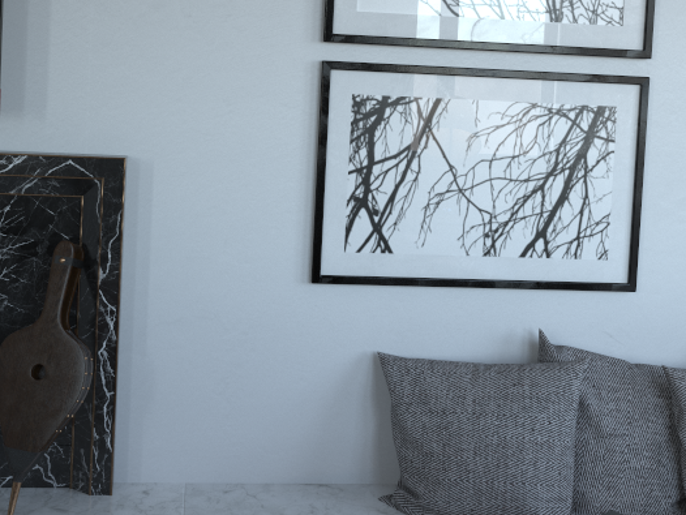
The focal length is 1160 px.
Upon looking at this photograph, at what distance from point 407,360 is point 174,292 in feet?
1.86

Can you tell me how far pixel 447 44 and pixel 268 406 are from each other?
0.95m

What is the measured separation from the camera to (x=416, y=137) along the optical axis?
2703 millimetres

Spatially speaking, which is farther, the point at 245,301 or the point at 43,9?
the point at 245,301

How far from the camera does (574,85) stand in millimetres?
2724

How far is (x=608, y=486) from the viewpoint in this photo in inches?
106

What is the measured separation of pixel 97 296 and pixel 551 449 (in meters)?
1.06

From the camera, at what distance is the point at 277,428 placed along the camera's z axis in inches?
110

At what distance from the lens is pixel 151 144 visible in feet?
8.68

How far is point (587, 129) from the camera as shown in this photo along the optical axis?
2.75 metres

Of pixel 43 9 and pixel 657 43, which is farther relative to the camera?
pixel 657 43

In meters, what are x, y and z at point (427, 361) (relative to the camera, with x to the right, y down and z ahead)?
(0.20, 0.24, 2.74)

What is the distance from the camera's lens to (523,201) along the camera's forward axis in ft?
9.06

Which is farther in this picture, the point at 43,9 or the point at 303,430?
the point at 303,430

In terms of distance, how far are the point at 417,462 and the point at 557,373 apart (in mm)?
371

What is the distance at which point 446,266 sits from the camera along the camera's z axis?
2.76 meters

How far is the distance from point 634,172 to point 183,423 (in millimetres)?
1226

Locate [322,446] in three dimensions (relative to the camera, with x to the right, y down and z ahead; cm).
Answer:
(-5, 44, 282)

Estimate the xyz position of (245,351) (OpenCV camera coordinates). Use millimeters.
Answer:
(-228, 217, 2759)

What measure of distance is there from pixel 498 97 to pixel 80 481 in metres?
1.31

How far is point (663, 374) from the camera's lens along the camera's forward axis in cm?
277
